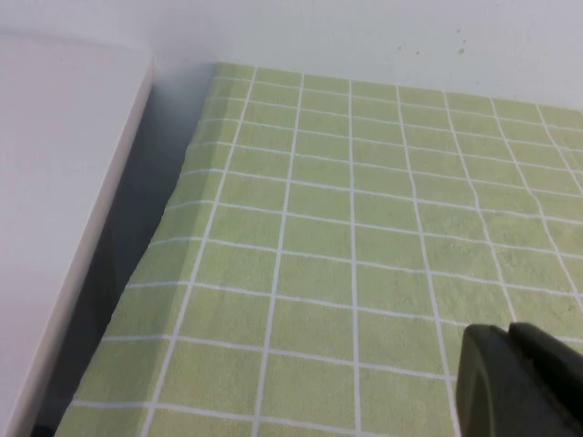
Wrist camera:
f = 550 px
Work out how far point (534, 333) is from the camera's viewpoint. Answer: ~4.0 inches
Tell me if point (340, 360) is nearer to the camera than 20 inches. (Y/N) Answer: Y
Could you estimate how far point (69, 152) is from the camera? Answer: ~16.7 inches
Could you figure out which of point (571, 298) and point (540, 419) is farther away? Answer: point (571, 298)
what's the real distance point (540, 419) to point (340, 360) Answer: ~9.3 inches
how far apart point (407, 95) and point (176, 289) Answer: ~13.5 inches
Is point (407, 95) or point (176, 289) the nearer one? Answer: point (176, 289)
